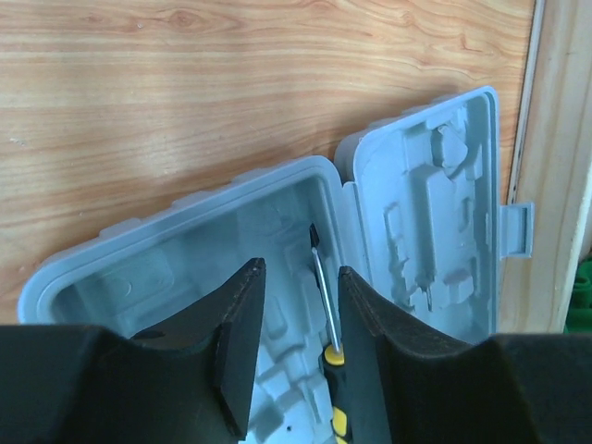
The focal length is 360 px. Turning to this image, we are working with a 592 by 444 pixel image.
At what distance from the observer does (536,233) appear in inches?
11.19

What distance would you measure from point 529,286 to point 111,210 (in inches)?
12.24

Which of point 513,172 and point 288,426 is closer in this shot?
point 288,426

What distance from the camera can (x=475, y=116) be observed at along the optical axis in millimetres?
224

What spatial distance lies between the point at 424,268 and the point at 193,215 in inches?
5.96

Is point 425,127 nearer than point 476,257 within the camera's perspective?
Yes

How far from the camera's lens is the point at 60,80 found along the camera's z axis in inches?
4.39

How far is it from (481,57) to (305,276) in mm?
190

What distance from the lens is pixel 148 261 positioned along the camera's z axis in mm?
136

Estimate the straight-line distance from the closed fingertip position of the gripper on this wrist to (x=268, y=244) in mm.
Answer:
22

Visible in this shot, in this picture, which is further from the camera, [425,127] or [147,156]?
[425,127]

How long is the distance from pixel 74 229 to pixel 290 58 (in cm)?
10.9

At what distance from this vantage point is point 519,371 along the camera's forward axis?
0.032m

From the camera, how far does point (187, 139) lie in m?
0.138

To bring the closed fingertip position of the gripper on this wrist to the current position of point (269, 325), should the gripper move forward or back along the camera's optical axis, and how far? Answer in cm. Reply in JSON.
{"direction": "forward", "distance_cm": 1.9}

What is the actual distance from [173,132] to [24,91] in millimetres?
45

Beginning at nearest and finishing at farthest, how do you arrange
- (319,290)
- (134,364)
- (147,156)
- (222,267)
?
(134,364), (147,156), (222,267), (319,290)

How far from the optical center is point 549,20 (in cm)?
25.2

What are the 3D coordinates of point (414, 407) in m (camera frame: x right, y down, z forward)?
(0.016, 0.027, 0.052)

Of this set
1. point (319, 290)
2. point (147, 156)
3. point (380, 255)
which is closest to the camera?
point (147, 156)

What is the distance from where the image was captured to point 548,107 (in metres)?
0.262

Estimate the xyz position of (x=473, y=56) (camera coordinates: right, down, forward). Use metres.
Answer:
(0.111, -0.109, 0.231)

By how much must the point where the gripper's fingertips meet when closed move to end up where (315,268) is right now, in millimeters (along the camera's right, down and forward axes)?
(7, 2, 22)

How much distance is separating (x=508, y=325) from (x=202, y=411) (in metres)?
0.327

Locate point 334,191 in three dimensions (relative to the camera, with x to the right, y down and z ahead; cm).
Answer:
(1.5, -1.6, 16.9)

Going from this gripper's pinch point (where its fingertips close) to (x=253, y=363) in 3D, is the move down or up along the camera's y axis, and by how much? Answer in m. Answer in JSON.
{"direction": "down", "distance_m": 0.026}

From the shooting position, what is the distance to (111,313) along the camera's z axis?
132 mm
